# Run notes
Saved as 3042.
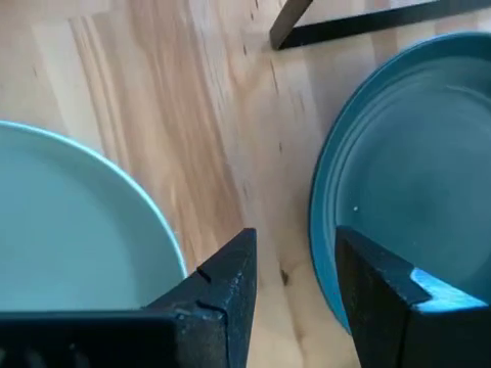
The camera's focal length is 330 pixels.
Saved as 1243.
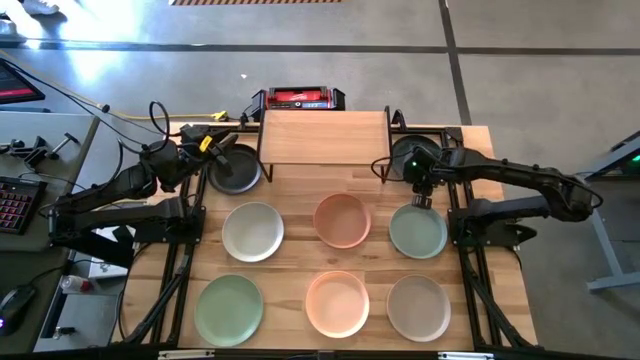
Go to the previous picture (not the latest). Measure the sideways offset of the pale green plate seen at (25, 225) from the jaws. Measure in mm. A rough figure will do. left by 137
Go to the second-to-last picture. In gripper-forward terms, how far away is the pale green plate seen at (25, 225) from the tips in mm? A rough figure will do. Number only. 57
